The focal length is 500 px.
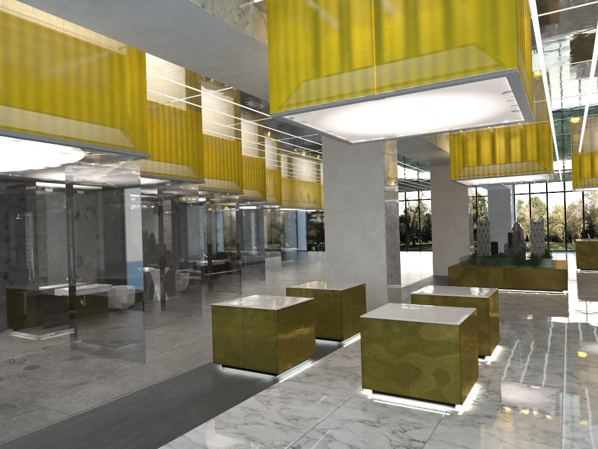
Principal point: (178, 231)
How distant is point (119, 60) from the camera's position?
8.79 metres

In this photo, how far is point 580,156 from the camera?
25.0 metres

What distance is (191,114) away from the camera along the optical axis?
1411cm

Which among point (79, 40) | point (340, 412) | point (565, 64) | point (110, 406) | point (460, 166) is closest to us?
point (340, 412)

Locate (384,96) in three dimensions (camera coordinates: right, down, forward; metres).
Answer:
(2.67, -1.75, 6.43)

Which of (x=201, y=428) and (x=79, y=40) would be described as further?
(x=79, y=40)

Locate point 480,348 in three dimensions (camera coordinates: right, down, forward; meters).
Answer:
(5.41, 2.07, 8.91)

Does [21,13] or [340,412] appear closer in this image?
[340,412]

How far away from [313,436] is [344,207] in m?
8.71

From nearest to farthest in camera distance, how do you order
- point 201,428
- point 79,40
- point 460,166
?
point 201,428 < point 79,40 < point 460,166

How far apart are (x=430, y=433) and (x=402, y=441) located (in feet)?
1.49

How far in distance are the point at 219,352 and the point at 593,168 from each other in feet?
85.2

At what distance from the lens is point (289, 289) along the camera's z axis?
36.7ft

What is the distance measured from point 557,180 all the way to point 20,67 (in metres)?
47.4

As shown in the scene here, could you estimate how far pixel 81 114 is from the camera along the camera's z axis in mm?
8074

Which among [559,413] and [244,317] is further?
[244,317]

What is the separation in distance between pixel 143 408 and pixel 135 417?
34cm

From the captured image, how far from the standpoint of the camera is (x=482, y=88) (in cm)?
628

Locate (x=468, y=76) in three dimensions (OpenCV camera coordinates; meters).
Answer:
(3.42, -1.83, 5.85)

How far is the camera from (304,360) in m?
8.89

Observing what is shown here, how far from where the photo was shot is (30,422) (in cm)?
652

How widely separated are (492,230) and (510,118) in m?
40.1

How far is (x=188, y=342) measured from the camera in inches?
436
